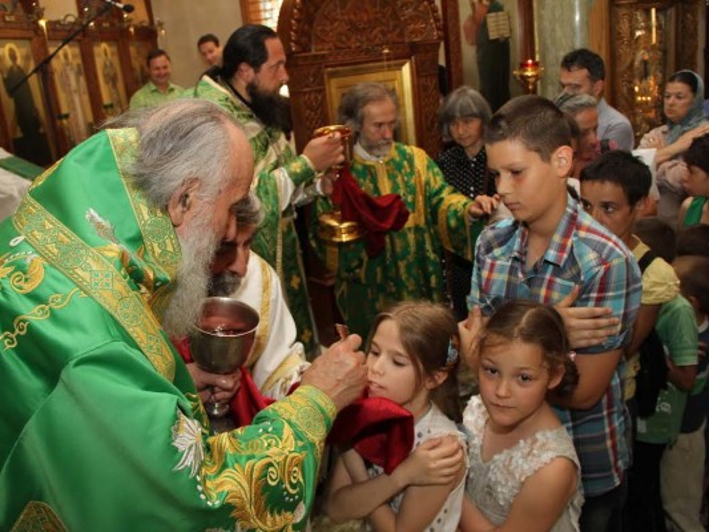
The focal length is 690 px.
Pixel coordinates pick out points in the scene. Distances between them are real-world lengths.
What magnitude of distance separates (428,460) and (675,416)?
1265 mm

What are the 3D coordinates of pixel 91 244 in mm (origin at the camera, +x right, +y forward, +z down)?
(-481, 1256, -40)

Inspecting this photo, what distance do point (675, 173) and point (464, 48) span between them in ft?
11.9

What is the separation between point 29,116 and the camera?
7.06 metres

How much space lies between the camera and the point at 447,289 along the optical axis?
431 centimetres

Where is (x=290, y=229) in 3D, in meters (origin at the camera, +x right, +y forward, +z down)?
(-0.33, 3.58, -0.19)

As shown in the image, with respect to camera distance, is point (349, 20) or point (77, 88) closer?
point (349, 20)

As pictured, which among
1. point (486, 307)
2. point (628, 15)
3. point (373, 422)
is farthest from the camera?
point (628, 15)

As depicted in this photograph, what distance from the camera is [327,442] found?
67.9 inches

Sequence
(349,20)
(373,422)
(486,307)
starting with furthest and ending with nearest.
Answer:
(349,20)
(486,307)
(373,422)

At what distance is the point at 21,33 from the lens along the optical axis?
703cm

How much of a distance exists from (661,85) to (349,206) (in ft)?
13.9

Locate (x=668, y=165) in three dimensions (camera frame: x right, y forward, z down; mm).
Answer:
(1817, 3966, -581)

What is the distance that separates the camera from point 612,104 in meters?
6.04

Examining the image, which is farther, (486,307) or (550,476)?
(486,307)

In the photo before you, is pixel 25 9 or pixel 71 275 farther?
pixel 25 9

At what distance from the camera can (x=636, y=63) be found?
6105 mm

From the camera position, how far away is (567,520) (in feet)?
5.85

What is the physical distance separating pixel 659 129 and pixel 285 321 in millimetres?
3568

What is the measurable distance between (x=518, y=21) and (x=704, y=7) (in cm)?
220

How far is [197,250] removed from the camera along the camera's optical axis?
1.42 metres

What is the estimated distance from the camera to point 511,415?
1699 mm

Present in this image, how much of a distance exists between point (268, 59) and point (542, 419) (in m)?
2.30
